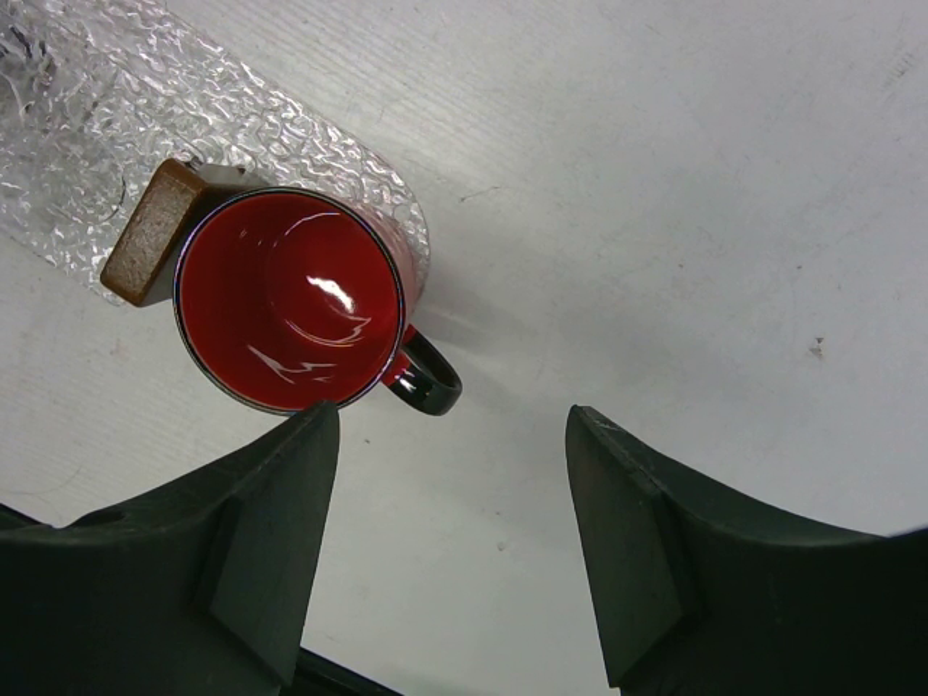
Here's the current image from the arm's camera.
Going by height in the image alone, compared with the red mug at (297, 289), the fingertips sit lower.
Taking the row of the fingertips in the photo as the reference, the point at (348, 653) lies below it.
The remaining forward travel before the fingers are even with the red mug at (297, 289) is 128 mm.
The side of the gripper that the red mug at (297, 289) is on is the left.
